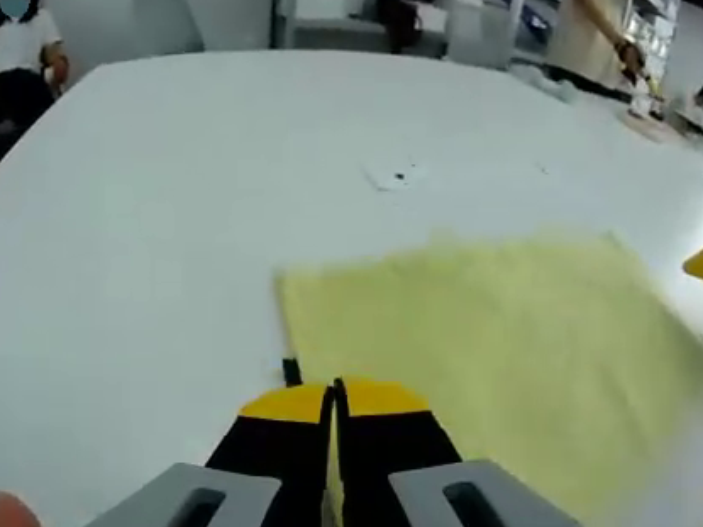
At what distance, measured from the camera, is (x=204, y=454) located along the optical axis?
0.14 meters

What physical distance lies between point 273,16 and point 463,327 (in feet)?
7.95

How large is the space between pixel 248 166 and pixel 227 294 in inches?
6.19

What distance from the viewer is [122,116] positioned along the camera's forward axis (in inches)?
15.17

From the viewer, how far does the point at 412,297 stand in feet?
0.75

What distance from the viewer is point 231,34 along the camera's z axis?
1892mm

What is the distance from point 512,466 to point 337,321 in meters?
0.13

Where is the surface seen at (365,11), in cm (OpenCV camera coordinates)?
(11.1, -159.7, 188.9)

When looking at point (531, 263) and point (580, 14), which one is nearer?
point (531, 263)

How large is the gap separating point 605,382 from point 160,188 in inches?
15.11

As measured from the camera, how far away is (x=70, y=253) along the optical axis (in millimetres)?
209

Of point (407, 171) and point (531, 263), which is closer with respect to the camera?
point (531, 263)

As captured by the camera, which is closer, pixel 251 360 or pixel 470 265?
pixel 251 360

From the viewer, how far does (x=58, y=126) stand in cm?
35.1

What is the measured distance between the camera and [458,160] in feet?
1.30

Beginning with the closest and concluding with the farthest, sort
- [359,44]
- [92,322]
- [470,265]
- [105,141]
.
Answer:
[92,322] → [470,265] → [105,141] → [359,44]

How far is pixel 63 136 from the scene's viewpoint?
1.086ft

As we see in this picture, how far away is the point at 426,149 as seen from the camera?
40.4cm

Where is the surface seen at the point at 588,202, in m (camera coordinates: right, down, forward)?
(0.301, -0.066, 0.378)

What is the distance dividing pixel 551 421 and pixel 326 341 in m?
0.14

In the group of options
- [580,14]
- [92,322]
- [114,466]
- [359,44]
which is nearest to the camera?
[114,466]

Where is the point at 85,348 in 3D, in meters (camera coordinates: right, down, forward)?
(-0.152, 0.055, 0.164)

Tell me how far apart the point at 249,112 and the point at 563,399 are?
45.1 centimetres
